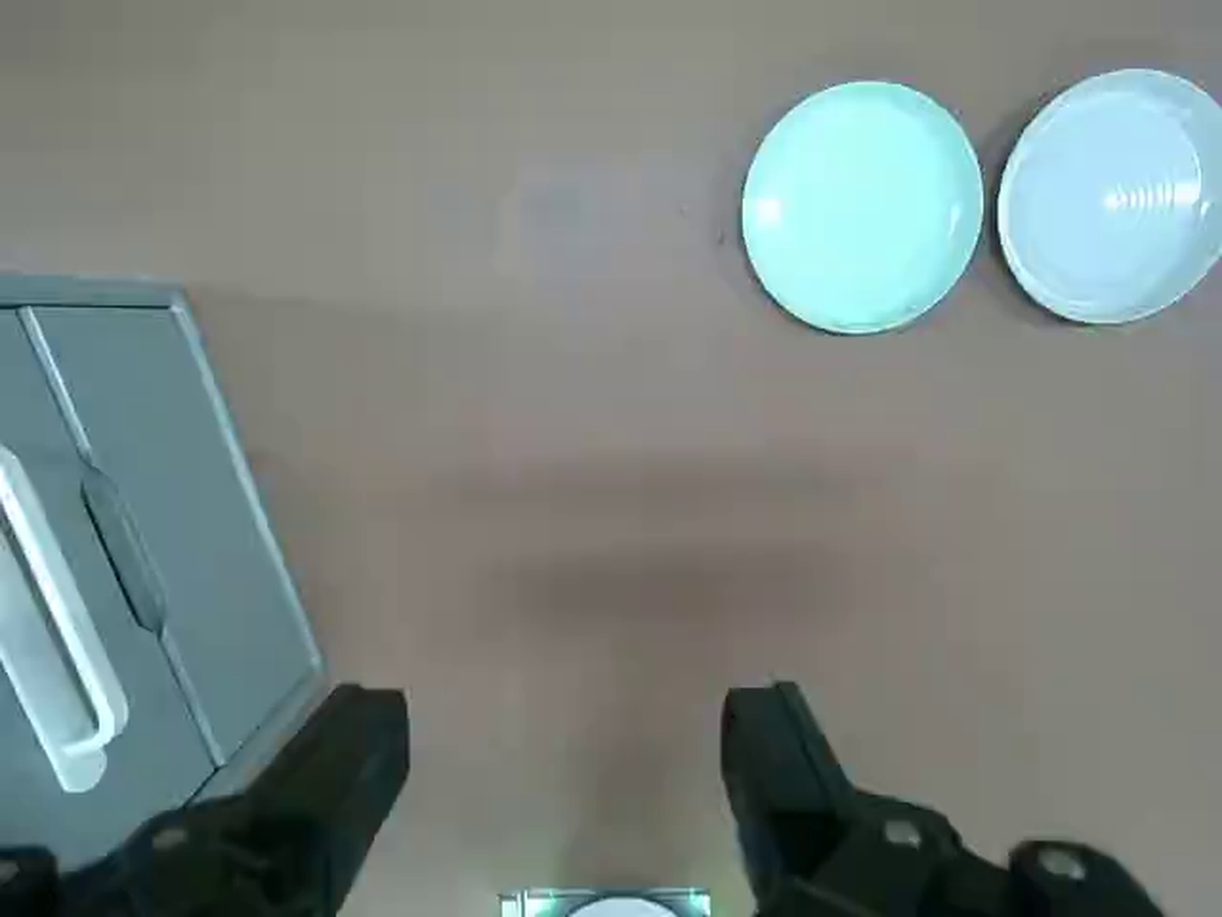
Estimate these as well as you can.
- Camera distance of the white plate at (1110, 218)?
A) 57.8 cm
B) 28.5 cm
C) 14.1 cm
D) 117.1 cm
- A
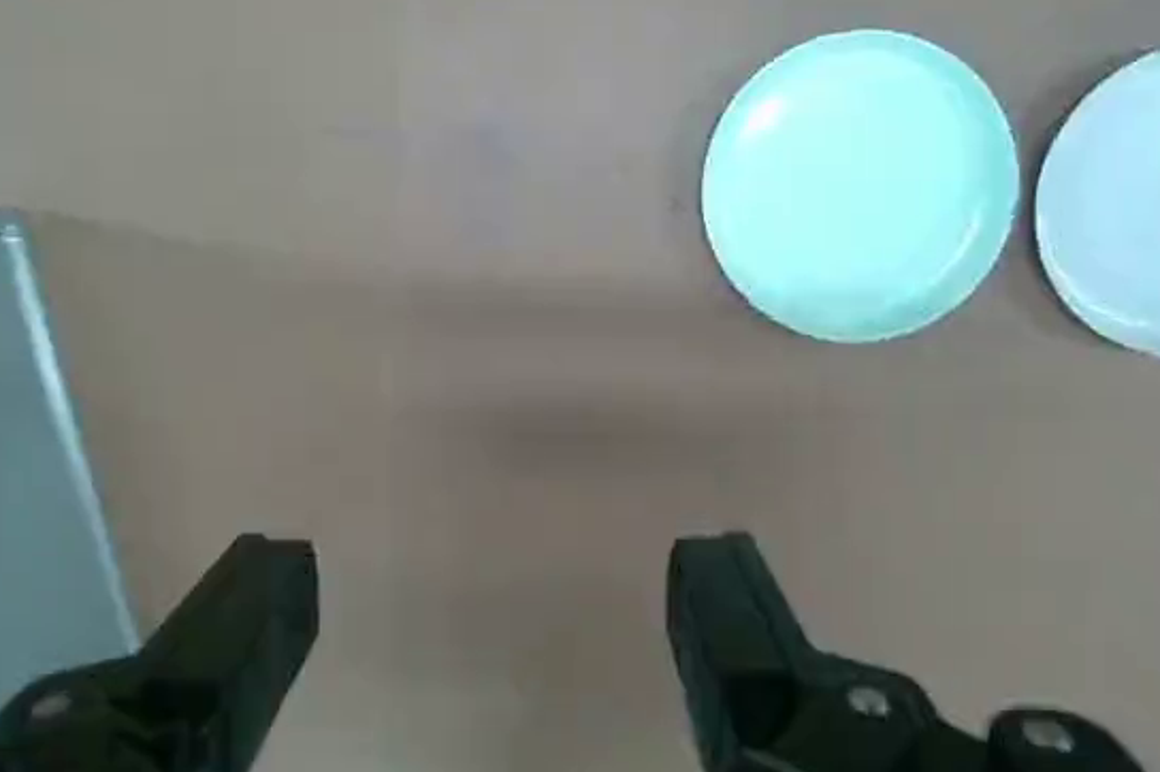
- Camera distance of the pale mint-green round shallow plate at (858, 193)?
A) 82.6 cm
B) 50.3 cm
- B
